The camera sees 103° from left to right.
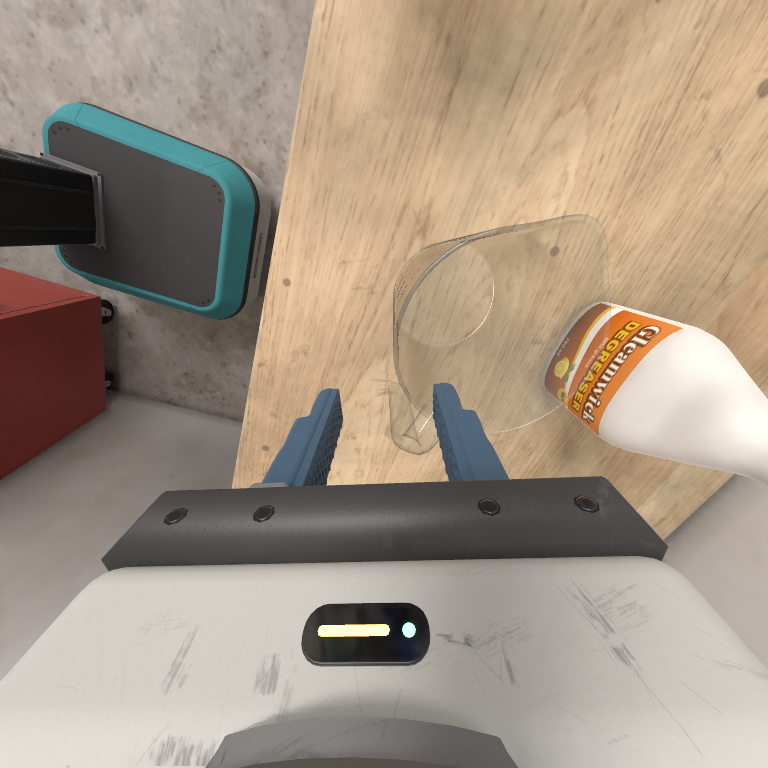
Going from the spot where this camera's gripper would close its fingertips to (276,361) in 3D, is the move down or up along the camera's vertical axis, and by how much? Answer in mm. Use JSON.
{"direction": "up", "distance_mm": 34}

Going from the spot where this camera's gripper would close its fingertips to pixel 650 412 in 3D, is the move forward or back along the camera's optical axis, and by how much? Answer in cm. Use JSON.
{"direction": "forward", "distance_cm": 5.2}

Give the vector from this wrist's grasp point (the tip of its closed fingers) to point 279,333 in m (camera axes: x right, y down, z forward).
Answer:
(-0.107, -0.061, 0.145)

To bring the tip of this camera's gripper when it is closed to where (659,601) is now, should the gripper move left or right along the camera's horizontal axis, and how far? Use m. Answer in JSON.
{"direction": "right", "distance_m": 0.041}

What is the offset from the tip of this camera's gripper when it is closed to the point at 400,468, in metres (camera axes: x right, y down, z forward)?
(0.020, 0.099, 0.229)

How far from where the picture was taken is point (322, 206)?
261 millimetres

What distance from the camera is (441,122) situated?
240 mm

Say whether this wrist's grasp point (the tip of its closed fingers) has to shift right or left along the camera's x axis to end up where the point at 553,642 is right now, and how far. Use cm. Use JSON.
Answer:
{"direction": "right", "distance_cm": 2.3}

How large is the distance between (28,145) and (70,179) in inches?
20.61

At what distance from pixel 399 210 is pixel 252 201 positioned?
30.65 inches

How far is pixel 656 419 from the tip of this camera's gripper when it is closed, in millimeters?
195

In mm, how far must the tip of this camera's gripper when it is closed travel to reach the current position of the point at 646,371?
199

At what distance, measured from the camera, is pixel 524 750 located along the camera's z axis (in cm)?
3.5

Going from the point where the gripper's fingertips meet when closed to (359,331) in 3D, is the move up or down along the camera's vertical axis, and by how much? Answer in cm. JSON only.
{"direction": "up", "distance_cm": 6.3}

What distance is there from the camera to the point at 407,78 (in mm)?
228

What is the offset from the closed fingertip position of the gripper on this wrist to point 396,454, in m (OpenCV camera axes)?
(0.014, 0.079, 0.219)

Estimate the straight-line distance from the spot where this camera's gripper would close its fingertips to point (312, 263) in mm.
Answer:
181

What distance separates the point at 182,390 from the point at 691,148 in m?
1.56

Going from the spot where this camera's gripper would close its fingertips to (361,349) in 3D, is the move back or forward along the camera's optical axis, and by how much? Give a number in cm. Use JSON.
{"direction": "forward", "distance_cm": 15.6}

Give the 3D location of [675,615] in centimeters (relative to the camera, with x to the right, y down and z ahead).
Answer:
(4.3, 3.4, 4.5)
